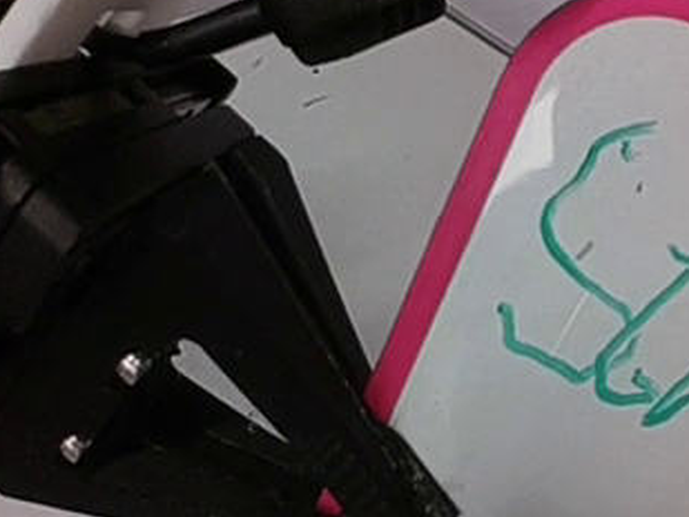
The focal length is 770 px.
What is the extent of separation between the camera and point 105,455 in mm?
127

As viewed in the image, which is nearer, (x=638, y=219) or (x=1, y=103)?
(x=1, y=103)

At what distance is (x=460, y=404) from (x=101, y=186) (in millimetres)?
70

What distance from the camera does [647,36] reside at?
111 millimetres

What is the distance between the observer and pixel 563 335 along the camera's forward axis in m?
0.122

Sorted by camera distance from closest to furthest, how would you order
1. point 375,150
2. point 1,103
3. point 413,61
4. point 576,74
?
point 1,103 < point 576,74 < point 375,150 < point 413,61

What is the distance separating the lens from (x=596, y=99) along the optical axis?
11.5 centimetres

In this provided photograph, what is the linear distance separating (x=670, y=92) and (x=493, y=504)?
7.7 cm

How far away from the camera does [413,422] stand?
0.132 m

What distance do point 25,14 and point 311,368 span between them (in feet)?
0.224

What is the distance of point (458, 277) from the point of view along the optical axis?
0.414 feet

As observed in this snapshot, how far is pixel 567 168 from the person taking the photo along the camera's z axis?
118 millimetres

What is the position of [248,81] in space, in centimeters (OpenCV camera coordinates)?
(-7.2, -13.0, 55.4)

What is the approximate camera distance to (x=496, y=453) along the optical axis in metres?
0.128

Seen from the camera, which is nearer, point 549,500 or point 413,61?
point 549,500

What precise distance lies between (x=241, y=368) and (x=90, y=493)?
38 mm

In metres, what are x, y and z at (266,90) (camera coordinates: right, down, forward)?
(-0.057, -0.121, 0.545)

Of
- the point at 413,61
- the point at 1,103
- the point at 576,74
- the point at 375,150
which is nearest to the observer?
the point at 1,103

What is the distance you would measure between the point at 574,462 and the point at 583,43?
0.230 feet

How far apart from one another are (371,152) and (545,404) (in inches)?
15.53

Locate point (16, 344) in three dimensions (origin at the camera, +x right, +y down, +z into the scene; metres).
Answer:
(-0.051, 0.013, 0.112)

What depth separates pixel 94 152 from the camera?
0.326 ft

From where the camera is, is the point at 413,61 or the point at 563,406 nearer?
the point at 563,406
